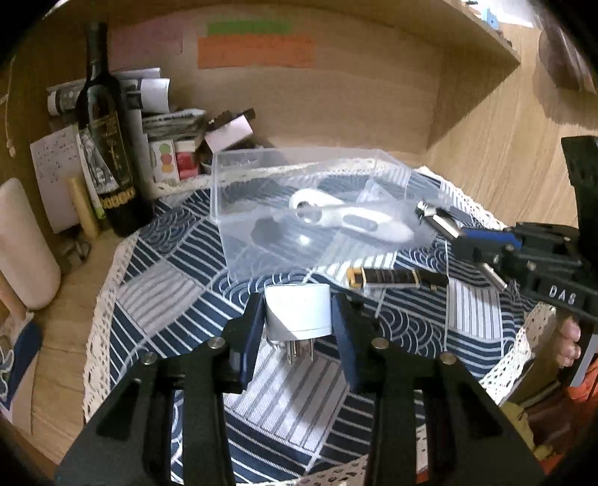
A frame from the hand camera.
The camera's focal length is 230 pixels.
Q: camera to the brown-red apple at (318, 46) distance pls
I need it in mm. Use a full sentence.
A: There isn't a brown-red apple in this view.
Q: So how far away from us is the spot at (258, 331) in this picture in mm? Use a full sentence.
A: The spot at (258, 331) lies at roughly 100 millimeters from the camera.
Q: Could you work out the distance between the spot at (393, 375) and the white plug adapter at (297, 310) in mm? Use a full sentence.
A: The straight-line distance between the spot at (393, 375) and the white plug adapter at (297, 310) is 63 millimeters.
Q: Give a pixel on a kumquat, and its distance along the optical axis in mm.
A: I can't find the kumquat in this picture.
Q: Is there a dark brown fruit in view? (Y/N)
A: N
Q: Are the camera and the blue patterned cloth at (168, 269) less than 500 millimeters apart? (Y/N)
A: Y
Q: Locate the wine bottle and estimate the distance from the camera (mm).
A: (110, 150), 177 millimeters
